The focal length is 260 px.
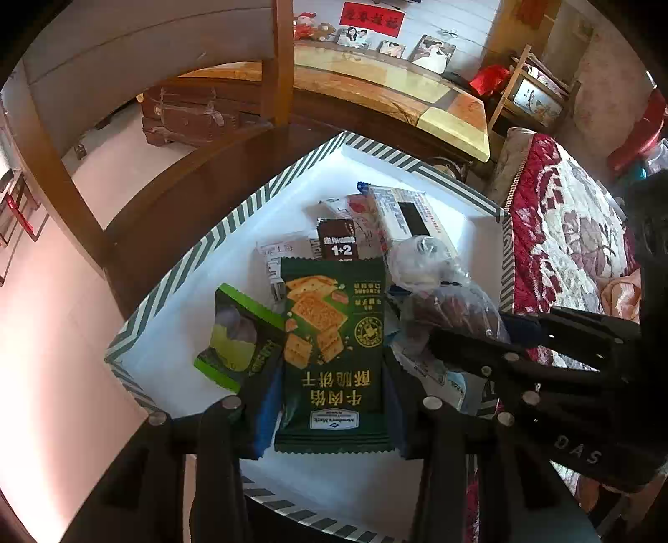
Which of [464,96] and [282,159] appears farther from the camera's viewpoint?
[464,96]

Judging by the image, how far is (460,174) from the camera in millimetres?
480

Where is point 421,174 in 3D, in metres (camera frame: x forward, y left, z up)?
(0.263, -0.105, 0.131)

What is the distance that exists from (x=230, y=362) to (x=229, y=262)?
89mm

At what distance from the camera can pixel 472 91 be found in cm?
99.0

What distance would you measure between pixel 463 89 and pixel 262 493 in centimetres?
180.7

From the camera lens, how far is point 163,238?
199 millimetres

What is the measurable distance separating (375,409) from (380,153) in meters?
0.273

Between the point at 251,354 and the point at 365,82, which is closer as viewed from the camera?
the point at 251,354

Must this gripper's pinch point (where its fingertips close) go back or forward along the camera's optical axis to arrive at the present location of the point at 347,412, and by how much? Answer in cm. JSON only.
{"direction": "back", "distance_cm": 3.0}

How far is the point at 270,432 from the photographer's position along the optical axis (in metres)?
0.079

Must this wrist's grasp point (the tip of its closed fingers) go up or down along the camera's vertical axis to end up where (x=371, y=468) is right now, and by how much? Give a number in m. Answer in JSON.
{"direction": "down", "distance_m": 0.077}

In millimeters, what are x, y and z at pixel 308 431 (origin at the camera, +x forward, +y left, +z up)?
(99, 10, -62)

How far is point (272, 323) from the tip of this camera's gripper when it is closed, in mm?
35

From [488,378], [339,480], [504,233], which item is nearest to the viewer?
[488,378]

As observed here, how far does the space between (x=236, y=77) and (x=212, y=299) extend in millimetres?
703

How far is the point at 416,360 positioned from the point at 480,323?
0.043 metres

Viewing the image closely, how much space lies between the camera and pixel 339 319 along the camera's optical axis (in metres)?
0.115

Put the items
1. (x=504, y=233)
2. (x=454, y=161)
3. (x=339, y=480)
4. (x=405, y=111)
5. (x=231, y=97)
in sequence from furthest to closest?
(x=231, y=97) → (x=454, y=161) → (x=405, y=111) → (x=504, y=233) → (x=339, y=480)

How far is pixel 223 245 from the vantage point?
0.181 m

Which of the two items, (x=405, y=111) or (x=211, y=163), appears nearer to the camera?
(x=211, y=163)

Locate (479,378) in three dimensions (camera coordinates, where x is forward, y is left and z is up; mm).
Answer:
(158, -110, -67)

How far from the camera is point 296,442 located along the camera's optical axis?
97mm

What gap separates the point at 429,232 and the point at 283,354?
5.52 inches

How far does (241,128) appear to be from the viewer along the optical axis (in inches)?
12.36

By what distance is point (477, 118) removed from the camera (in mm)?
543

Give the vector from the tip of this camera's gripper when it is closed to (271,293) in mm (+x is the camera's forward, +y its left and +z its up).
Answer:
(51, 42, 31)
